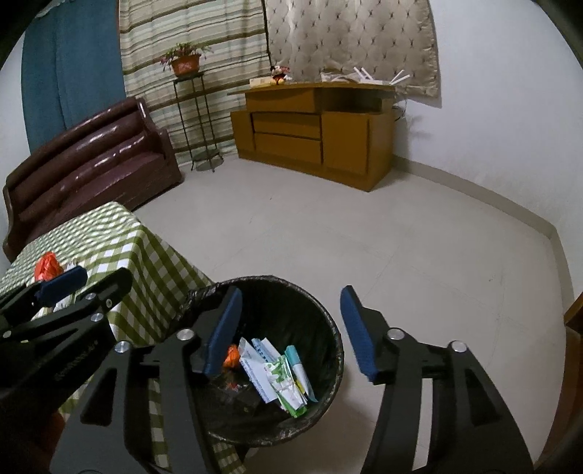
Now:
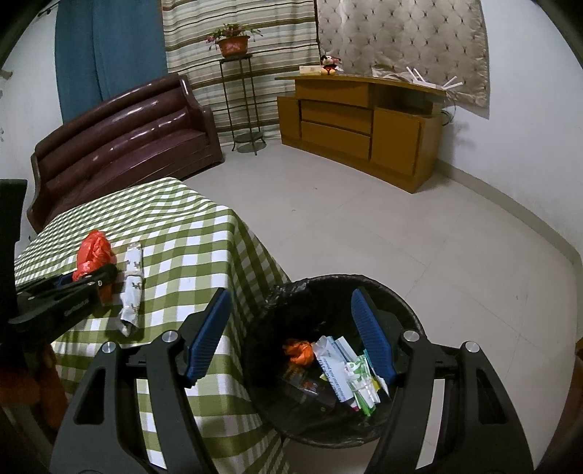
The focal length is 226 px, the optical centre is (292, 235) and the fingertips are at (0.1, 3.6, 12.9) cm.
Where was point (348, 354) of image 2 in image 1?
[272, 355]
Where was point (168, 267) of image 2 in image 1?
[89, 276]
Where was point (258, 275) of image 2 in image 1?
[179, 283]
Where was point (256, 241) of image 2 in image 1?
[170, 251]
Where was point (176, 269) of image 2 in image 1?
[93, 276]
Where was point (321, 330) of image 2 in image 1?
[245, 332]
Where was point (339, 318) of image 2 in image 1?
[265, 319]
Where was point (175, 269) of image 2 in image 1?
[92, 276]
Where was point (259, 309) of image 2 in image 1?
[179, 314]
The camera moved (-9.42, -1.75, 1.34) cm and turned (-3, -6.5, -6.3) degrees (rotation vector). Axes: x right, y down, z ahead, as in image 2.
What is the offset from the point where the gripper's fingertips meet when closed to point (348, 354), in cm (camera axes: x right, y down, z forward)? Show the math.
Same point in image 1: (272, 355)
Lens distortion: too large to triangulate
Depth: about 28.2 cm
Right of the camera: about 8.1 cm
Down from the camera: about 17.1 cm
Offset = (right, down, depth) - fingertips = (8.1, 17.1, 28.2) - (0.1, 3.6, 12.9) = (8.0, 13.5, 15.3) cm
If I closed now, would that point be between the fingertips? no
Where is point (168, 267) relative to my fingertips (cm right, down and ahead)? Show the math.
Same point in image 1: (89, 276)
Lens distortion: too large to triangulate
Depth: about 18.6 cm
Right of the camera: about -11.6 cm
Down from the camera: about 3.0 cm
Offset = (right, down, depth) - fingertips = (-11.6, 3.0, 18.6) - (0.1, 3.6, 12.9) = (-11.7, -0.6, 5.7) cm
If I closed now, would that point be between the fingertips? no
